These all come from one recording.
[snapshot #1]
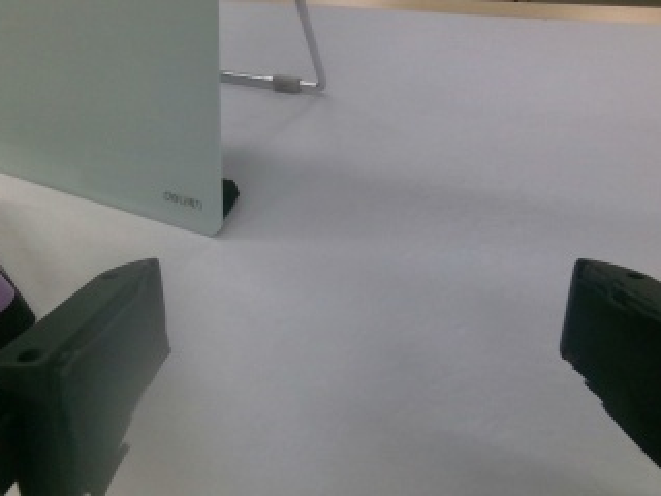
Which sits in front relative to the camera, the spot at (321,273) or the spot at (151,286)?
the spot at (151,286)

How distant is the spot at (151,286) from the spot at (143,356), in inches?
around 0.5 inches

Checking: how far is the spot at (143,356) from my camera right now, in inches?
around 3.2 inches

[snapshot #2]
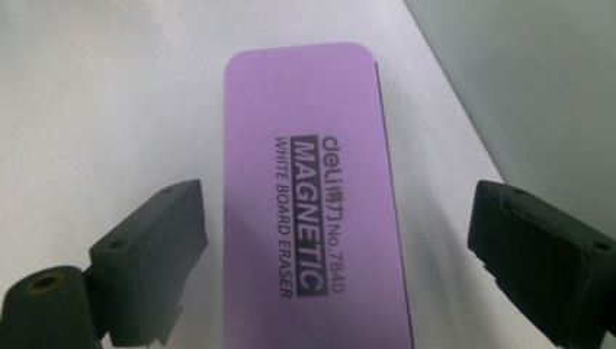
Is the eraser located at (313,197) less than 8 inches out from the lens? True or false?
true

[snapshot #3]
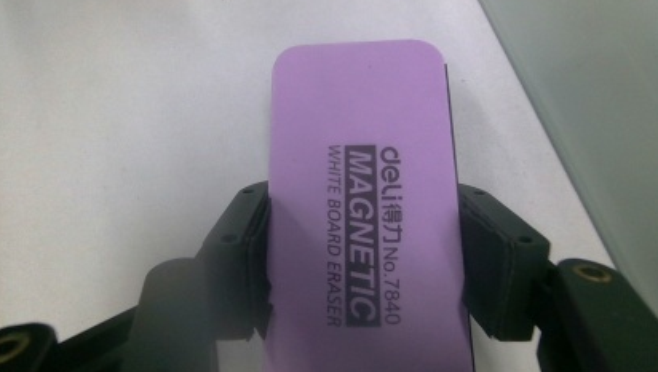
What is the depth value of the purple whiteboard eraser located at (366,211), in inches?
around 3.1 inches

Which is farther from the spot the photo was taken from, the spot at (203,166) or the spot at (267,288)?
the spot at (203,166)

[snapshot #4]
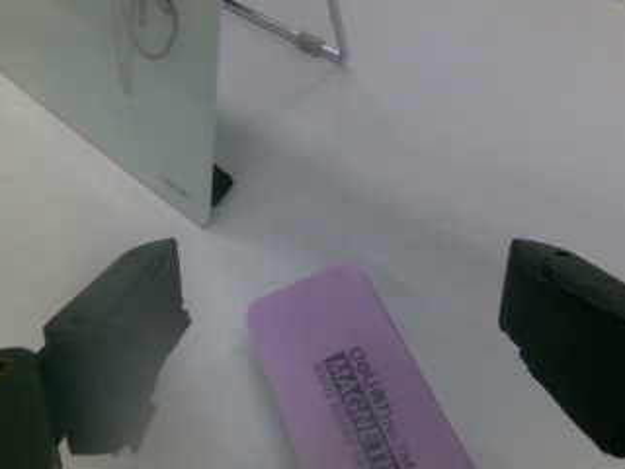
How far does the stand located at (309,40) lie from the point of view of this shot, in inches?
around 10.6 inches

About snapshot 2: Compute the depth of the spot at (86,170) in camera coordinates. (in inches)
around 5.0 inches

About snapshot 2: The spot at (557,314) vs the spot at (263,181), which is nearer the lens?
the spot at (557,314)

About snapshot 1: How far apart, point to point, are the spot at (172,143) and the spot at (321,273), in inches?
around 3.3 inches

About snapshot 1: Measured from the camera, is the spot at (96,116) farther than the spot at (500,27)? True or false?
false

